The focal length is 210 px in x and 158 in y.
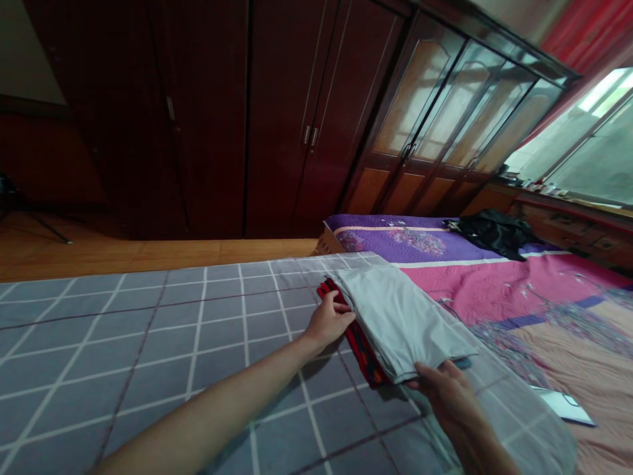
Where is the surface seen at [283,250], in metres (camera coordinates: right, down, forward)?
(-0.259, 0.140, 1.663)

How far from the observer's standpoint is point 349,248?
1067 mm

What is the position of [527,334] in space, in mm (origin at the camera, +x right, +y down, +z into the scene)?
(763, 464, 716)

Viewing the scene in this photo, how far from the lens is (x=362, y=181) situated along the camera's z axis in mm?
1600

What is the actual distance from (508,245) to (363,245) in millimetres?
1056

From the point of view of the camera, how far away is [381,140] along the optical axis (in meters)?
1.37

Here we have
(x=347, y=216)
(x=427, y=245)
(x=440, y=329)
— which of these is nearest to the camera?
(x=440, y=329)

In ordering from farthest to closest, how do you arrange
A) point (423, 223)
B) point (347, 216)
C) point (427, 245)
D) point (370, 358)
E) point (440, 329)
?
point (423, 223) → point (347, 216) → point (427, 245) → point (440, 329) → point (370, 358)

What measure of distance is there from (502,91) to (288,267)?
6.981 ft

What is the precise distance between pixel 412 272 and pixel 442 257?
312mm

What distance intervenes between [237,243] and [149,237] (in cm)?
61.6

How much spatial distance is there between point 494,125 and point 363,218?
150.8 cm

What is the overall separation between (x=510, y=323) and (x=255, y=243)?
5.320ft

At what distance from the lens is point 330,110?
3.866 feet

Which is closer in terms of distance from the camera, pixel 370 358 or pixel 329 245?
pixel 370 358

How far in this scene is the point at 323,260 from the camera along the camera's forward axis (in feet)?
1.97

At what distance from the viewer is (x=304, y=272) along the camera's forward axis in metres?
0.54

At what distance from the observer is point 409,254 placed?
1040mm

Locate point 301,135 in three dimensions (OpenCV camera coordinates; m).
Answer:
(-0.092, -0.834, 1.257)

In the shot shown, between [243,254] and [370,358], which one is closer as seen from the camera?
[370,358]

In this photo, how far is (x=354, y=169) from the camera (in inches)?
59.14

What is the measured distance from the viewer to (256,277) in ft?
1.66

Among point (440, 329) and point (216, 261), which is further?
point (216, 261)
